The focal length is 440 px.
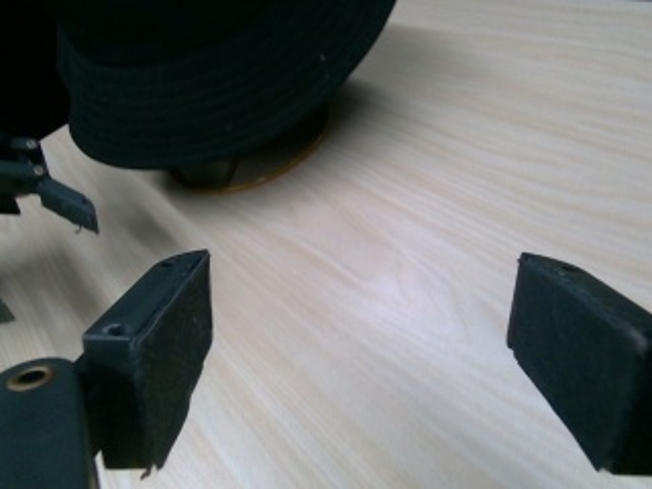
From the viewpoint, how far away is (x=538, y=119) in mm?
320

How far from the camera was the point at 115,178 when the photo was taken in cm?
42.4

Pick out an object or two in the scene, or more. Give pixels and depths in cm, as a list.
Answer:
- brim (223, 115): 28.5 cm
- hat (212, 70): 27.6 cm

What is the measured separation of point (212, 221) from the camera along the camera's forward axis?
34.4 centimetres

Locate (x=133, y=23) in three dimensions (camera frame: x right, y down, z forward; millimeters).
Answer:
(-115, -132, 260)

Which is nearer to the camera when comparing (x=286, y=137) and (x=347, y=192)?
(x=347, y=192)

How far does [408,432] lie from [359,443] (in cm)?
2.4

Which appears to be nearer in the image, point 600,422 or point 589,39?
point 600,422

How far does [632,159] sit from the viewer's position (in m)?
0.274

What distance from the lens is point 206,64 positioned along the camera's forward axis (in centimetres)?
27.4

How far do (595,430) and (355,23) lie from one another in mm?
277

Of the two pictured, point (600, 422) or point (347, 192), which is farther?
point (347, 192)

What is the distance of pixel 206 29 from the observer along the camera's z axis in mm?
263

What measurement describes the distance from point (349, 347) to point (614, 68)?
0.951 feet

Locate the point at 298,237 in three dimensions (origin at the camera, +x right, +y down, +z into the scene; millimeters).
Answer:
(-19, -5, 309)

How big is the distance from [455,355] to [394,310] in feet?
0.138

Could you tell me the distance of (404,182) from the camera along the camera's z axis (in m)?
0.315

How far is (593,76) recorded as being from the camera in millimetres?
333
